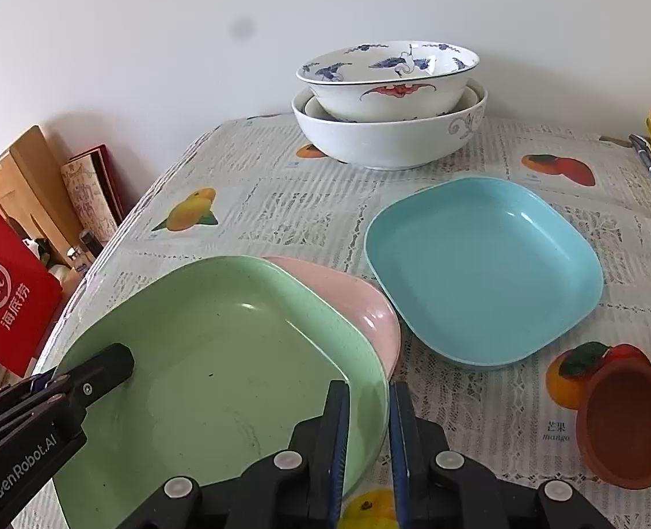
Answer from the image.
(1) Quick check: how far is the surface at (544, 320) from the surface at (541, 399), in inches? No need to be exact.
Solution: around 2 in
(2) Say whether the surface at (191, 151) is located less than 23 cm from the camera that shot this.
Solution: no
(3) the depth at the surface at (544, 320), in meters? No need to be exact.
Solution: around 0.19 m
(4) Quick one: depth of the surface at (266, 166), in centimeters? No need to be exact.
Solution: around 39 cm
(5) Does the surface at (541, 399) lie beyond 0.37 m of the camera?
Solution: no
